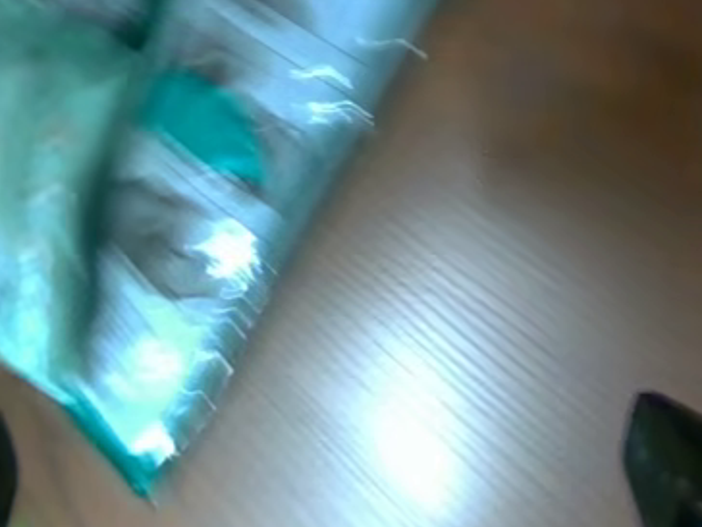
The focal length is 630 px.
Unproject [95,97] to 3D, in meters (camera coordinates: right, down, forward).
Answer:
(-0.079, -0.051, 0.184)

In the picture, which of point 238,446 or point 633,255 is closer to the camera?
point 633,255

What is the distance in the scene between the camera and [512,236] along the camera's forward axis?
16.2 centimetres

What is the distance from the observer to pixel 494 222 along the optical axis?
0.16 m

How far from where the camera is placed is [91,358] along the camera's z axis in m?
0.22

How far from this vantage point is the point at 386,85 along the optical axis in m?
0.17

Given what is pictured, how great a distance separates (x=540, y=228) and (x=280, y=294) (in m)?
0.08

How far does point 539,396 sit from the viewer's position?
16.7 cm

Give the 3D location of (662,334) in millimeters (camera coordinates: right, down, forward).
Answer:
(72, 16, 151)

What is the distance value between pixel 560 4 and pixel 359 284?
0.09 meters

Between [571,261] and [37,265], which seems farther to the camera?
[37,265]

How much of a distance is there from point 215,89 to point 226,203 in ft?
0.11

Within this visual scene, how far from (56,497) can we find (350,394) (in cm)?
16.4

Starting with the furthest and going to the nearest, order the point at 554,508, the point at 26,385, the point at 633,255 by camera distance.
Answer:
the point at 26,385
the point at 554,508
the point at 633,255

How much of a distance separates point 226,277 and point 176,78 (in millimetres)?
61

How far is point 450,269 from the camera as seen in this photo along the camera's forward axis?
17.1 centimetres

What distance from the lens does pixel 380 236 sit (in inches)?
7.00

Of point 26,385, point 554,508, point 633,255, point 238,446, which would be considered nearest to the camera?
point 633,255

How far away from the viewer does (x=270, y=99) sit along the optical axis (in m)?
0.17

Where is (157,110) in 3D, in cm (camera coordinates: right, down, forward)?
(-5.9, -4.6, 18.4)

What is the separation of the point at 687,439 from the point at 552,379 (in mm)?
80

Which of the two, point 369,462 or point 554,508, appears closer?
point 554,508

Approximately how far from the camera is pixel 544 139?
0.504 ft
